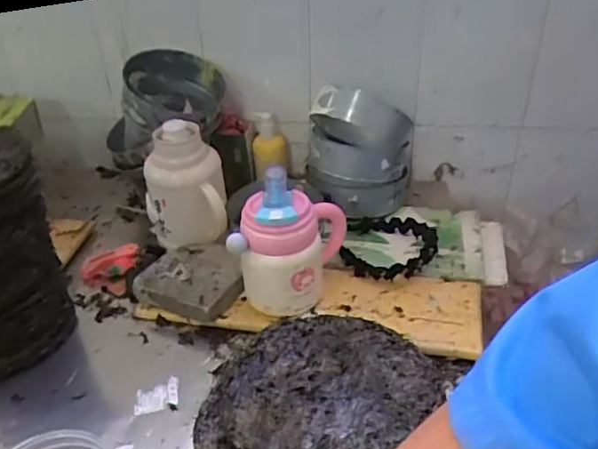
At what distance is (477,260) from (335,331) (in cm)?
39.6

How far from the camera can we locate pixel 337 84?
3.239 ft

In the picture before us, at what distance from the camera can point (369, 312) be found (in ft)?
2.73

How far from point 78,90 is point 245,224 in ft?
1.67

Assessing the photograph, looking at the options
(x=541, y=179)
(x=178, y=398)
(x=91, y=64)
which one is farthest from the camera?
(x=541, y=179)

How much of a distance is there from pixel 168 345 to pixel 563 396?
631mm

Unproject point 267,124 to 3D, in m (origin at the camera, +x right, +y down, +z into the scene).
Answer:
(-0.056, -0.179, 1.037)

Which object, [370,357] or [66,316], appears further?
[66,316]

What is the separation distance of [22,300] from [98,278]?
0.655 feet

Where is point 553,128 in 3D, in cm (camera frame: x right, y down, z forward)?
(45.2, -17.1, 104.5)

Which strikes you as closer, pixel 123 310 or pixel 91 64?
pixel 123 310

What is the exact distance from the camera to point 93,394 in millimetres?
738

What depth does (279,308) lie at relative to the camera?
808mm

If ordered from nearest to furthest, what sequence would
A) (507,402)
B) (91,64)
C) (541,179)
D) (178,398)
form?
(507,402) → (178,398) → (91,64) → (541,179)

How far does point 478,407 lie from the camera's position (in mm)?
294

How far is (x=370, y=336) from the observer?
59.3 cm

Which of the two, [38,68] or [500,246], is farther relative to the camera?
[38,68]

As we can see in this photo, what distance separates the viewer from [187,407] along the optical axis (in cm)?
71.7

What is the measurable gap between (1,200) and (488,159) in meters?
0.83

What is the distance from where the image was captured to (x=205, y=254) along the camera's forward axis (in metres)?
0.91

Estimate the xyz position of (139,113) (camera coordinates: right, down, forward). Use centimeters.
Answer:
(-25.9, -18.0, 93.7)

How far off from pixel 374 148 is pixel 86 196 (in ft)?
1.91

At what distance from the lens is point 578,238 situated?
1.19 metres
